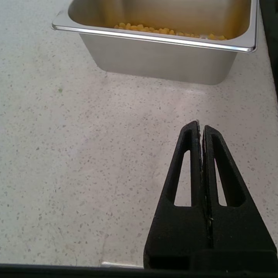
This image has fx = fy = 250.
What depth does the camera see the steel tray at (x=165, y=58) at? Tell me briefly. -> I'd say 0.323 metres.
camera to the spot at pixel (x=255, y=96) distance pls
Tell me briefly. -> I'd say 0.327 metres.
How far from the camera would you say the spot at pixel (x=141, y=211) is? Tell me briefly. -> It's roughly 0.265 metres from the lens.
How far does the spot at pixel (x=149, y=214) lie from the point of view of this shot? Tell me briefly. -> Estimated at 0.263 metres.
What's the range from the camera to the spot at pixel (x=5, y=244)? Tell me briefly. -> It's 0.270 metres away.
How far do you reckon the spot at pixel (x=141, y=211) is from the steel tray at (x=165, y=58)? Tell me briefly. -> Around 0.193 metres, point to point.
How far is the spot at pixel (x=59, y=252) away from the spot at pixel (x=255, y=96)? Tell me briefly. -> I get 0.302 metres.
